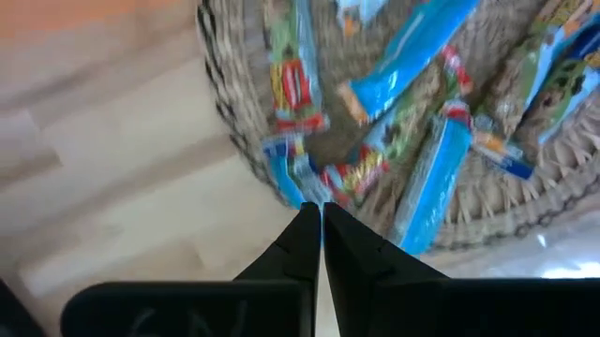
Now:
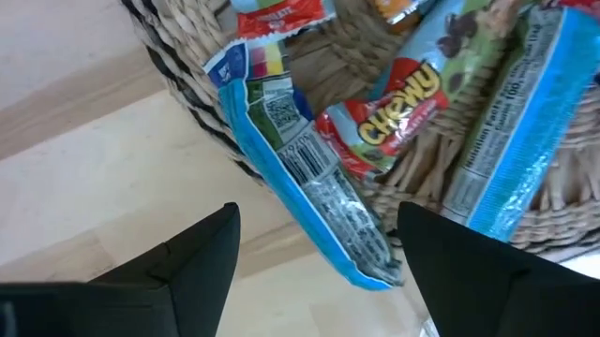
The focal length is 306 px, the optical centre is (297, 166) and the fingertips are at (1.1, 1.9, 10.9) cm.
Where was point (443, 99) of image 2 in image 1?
[386, 164]
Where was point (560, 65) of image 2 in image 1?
[447, 146]
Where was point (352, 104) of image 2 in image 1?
[338, 165]
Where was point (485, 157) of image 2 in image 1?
[414, 193]
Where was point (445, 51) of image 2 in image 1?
[385, 141]
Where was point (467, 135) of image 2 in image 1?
[407, 179]
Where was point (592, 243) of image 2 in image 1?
[490, 243]
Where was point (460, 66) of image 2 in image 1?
[394, 148]
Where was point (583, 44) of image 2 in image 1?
[458, 136]
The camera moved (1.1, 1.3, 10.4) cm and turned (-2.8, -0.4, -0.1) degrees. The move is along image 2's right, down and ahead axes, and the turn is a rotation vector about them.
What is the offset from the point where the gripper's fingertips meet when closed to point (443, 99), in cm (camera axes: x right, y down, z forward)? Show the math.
Same point in image 1: (386, 164)
Lens distortion: small
Corrected for the turn = (386, 164) rotated by (2.8, 0.4, 0.1) degrees = (388, 149)
Disparity in x = 388 − 443 = -55 px
Pixels from centre = 388 − 297 = 91 px
Depth = (focal length × move right − pixels from centre × move ahead) / disparity = (306 × 1.1 − 91 × 10.4) / (-55) = (336.6 − 946.4) / (-55) = -609.8 / (-55) = 11.1 cm
Right of the camera = (x − centre x) × depth / focal length = (443 − 297) × 11.1 / 306 = 5.3 cm
Down from the camera = (y − centre y) × depth / focal length = (99 − 166) × 11.1 / 306 = -2.4 cm
From the fingertips = (right, down, depth) − fingertips = (5.3, -2.4, 11.1) − (1.1, 1.9, 10.9) = (4.2, -4.3, 0.2) cm
Would closing now pinch that exact spot? no
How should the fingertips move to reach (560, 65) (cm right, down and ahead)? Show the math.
Same point in image 1: (447, 146)
Lens distortion: small
Corrected for the turn = (447, 146) rotated by (2.8, 0.4, 0.1) degrees = (450, 131)
Disparity in x = 450 − 560 = -110 px
Pixels from centre = 450 − 297 = 153 px
Depth = (focal length × move right − pixels from centre × move ahead) / disparity = (306 × 1.1 − 153 × 10.4) / (-110) = (336.6 − 1591.2) / (-110) = -1254.6 / (-110) = 11.4 cm
Right of the camera = (x − centre x) × depth / focal length = (560 − 297) × 11.4 / 306 = 9.8 cm
Down from the camera = (y − centre y) × depth / focal length = (65 − 166) × 11.4 / 306 = -3.8 cm
From the fingertips = (right, down, depth) − fingertips = (9.8, -3.8, 11.4) − (1.1, 1.9, 10.9) = (8.7, -5.7, 0.5) cm
Would closing now pinch that exact spot? no
